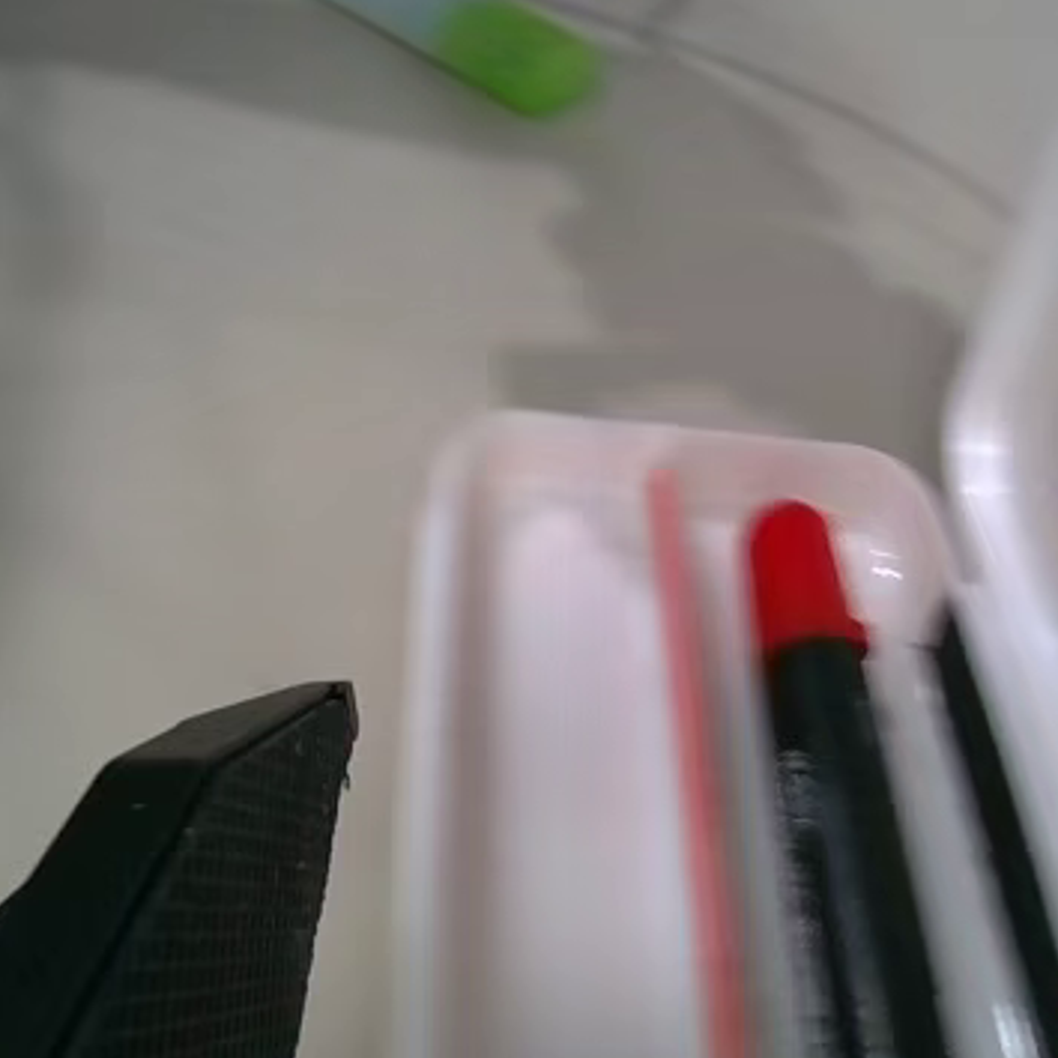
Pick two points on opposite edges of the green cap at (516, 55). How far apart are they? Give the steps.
Physical size ≈ 4.2 cm
Edges: (446, 17), (587, 95)
Size in pixels = √((587 - 446)² + (95 - 17)²) = 161 px
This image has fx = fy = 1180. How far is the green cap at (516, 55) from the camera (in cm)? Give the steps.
Depth = focal length × physical size / size in pixels = 1180 × 4.2 / 161 = 30.8 cm
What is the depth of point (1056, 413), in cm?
21.4
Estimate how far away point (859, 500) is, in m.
0.22
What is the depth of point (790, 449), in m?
0.22
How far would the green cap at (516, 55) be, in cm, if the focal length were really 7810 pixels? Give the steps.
Depth = focal length × physical size / size in pixels = 7810 × 4.2 / 161 = 203.7 cm
